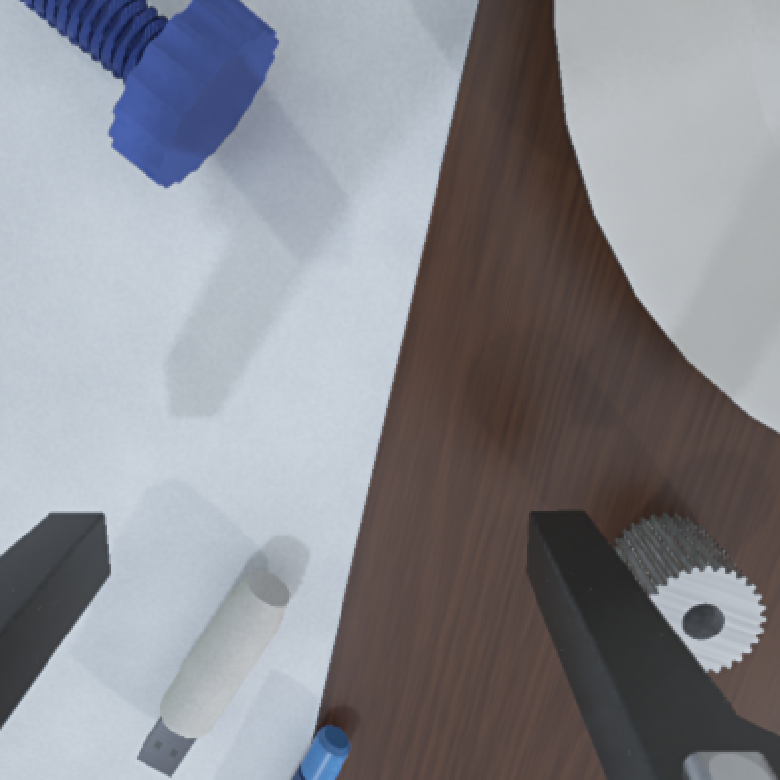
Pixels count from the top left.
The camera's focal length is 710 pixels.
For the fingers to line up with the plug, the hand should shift 0.021 m to the left.
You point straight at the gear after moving 0.062 m to the right and 0.008 m down.
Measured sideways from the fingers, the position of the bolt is 0.028 m to the left.
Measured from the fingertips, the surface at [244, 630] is 0.032 m away.
